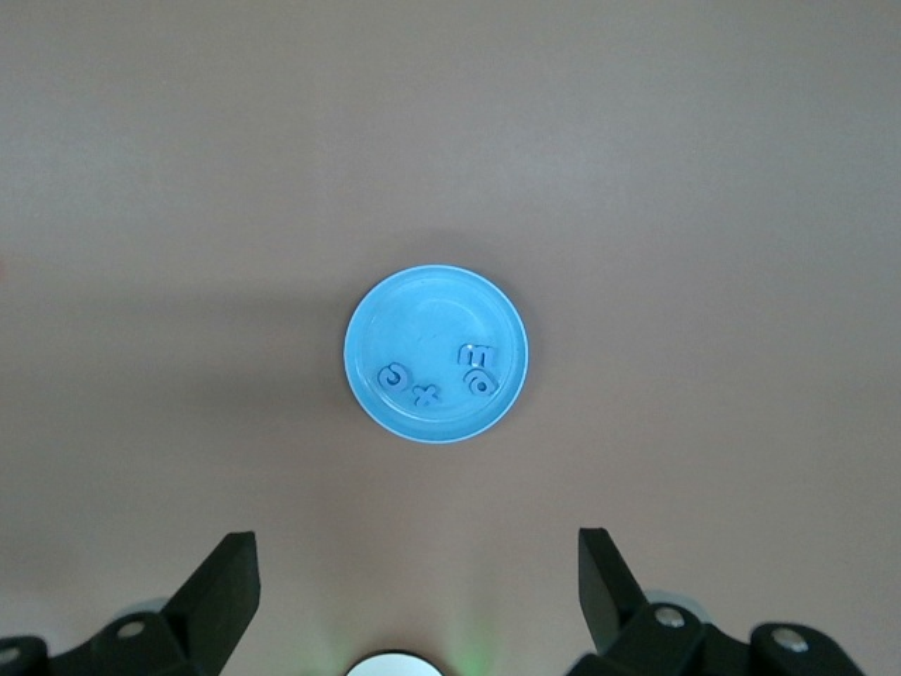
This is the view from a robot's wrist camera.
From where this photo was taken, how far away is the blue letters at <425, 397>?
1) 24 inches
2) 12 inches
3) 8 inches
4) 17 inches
1
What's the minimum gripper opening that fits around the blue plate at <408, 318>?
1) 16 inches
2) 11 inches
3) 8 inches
3
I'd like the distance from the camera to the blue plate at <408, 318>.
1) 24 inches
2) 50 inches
1
